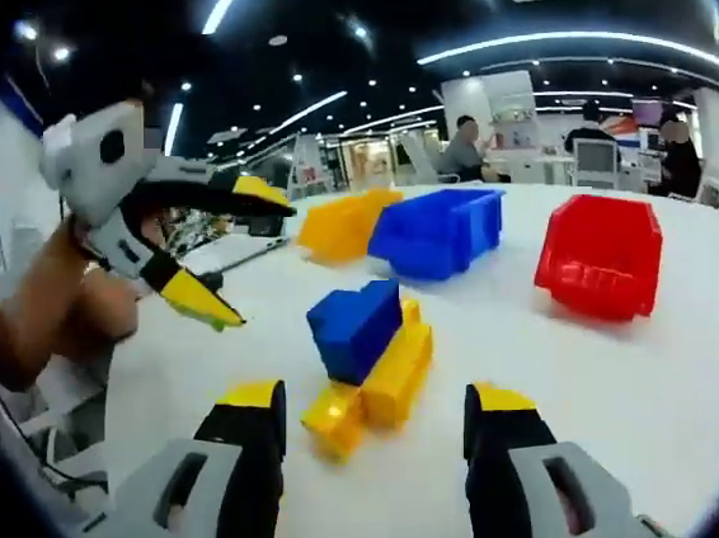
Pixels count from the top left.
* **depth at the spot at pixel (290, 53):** 255.8cm
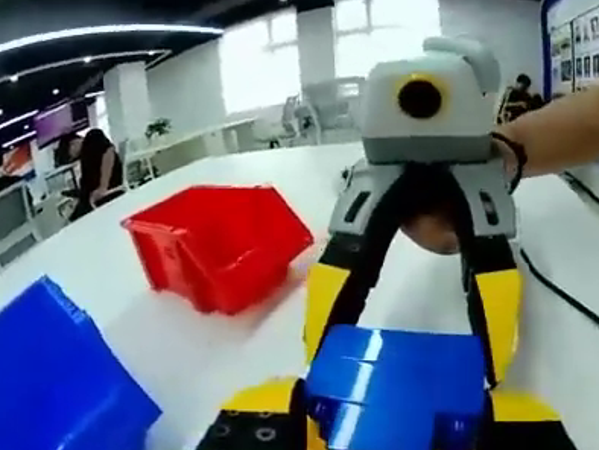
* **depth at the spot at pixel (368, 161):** 19.9cm
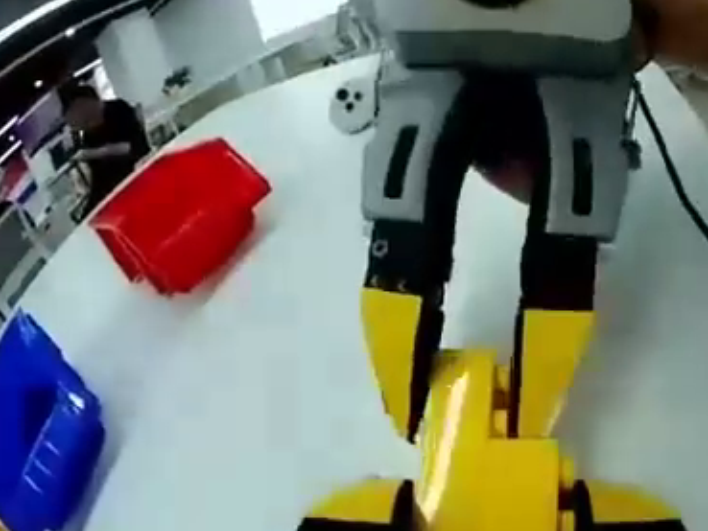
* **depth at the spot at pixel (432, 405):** 11.6cm
